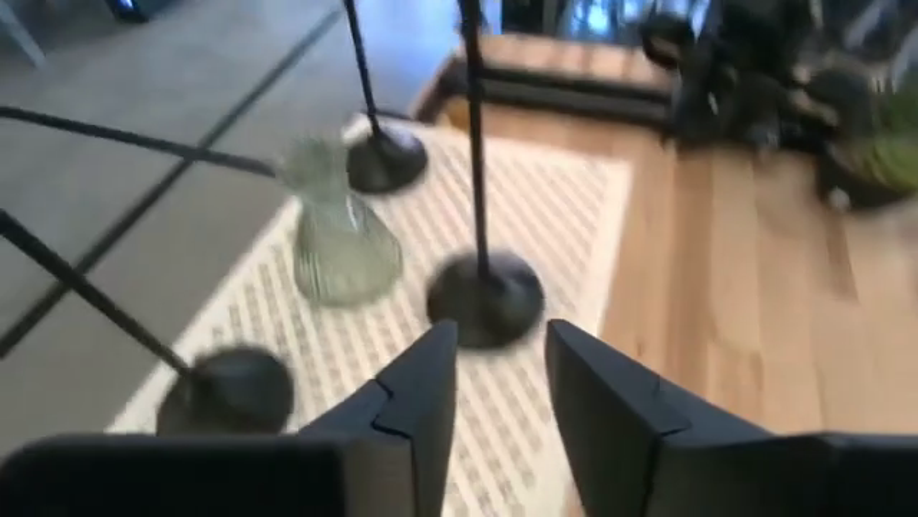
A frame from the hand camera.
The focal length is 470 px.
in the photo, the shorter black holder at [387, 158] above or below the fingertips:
above
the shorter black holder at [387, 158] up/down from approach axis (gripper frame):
up: 12 mm
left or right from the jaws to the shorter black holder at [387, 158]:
left
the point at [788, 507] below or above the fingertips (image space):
below
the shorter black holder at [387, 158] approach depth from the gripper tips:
241 mm
